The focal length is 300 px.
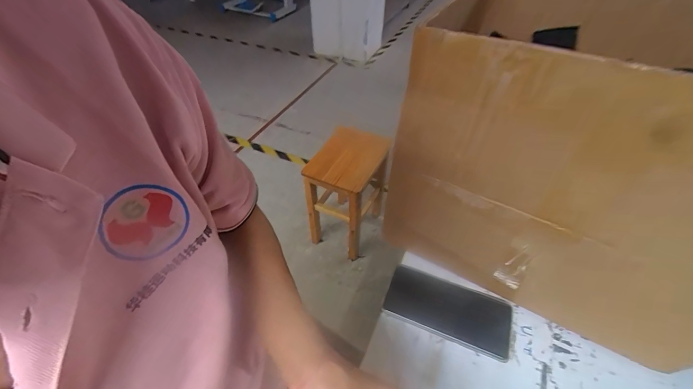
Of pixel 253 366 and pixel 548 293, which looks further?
pixel 548 293

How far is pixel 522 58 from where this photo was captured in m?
0.23

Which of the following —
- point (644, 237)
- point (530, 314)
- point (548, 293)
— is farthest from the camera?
point (530, 314)

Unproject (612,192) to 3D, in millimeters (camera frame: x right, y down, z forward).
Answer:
(234, -2, 267)

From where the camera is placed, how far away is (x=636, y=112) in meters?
0.23

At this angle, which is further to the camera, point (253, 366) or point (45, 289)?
point (253, 366)

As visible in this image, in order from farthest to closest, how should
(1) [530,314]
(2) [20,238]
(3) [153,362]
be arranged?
(1) [530,314]
(3) [153,362]
(2) [20,238]

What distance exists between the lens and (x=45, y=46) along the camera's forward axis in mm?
140

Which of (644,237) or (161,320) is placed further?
(644,237)

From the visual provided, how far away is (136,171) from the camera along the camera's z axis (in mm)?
168

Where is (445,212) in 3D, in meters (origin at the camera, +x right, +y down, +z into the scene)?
(0.123, 0.023, 0.376)

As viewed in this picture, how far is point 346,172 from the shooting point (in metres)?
1.09

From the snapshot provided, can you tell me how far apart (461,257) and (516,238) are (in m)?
0.08

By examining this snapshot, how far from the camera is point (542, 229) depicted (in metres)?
0.32

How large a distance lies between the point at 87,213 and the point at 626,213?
15.08 inches

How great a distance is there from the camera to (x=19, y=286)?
11.5cm

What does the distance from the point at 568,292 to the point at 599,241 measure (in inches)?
3.69

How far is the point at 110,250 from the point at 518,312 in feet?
1.52

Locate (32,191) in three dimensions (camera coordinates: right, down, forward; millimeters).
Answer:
(-119, -1, 115)

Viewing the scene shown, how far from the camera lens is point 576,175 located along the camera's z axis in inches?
10.83

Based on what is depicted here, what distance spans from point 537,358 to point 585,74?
334 mm

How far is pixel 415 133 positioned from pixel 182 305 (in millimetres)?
261

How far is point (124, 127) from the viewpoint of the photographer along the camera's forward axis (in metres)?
0.16
